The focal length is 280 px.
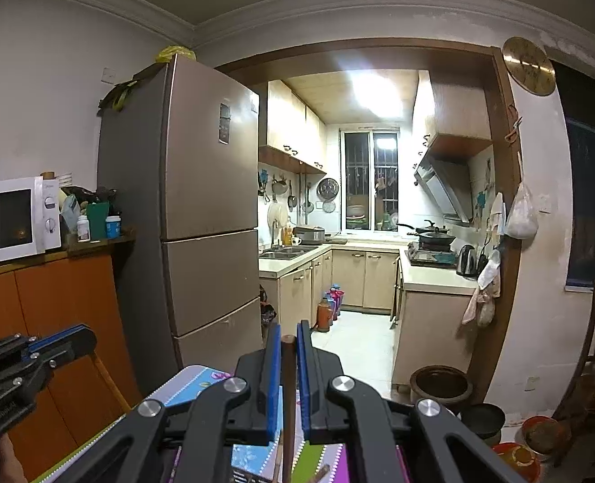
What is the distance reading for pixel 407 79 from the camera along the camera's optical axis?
1.904 metres

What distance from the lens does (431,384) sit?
1.350m

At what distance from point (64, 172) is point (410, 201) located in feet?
11.140

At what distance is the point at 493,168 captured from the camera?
1319 millimetres

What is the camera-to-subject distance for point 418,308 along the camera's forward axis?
4.838 ft

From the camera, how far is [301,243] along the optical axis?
10.154 feet

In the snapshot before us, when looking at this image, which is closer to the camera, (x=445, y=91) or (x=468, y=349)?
(x=445, y=91)

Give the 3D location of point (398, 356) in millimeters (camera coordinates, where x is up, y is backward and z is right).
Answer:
(-722, -1568, 653)

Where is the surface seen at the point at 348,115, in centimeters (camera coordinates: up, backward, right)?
(152.3, -304.2, 61.2)

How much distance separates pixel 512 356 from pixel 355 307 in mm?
2171

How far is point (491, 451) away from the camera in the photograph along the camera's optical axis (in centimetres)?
4.0

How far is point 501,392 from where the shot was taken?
1058 mm

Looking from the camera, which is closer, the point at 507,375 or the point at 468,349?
the point at 507,375

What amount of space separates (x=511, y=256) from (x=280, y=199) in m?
2.408

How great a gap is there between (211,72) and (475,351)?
6.621 feet

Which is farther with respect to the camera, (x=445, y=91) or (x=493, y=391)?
(x=445, y=91)

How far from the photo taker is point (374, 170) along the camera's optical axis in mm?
3423

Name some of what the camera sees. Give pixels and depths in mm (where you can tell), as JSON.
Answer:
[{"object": "floral cloth", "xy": [193, 385], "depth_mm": 654}, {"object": "orange cabinet", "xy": [41, 327]}, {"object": "brown chopstick", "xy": [288, 417]}, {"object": "microwave", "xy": [0, 221]}]
